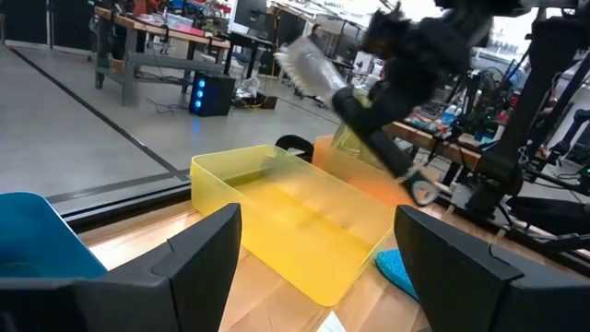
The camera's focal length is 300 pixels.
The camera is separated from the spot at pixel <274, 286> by 1.0 ft.
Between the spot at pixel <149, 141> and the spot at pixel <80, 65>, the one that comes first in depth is the spot at pixel <149, 141>.
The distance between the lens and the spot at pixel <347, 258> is 1.3 ft.
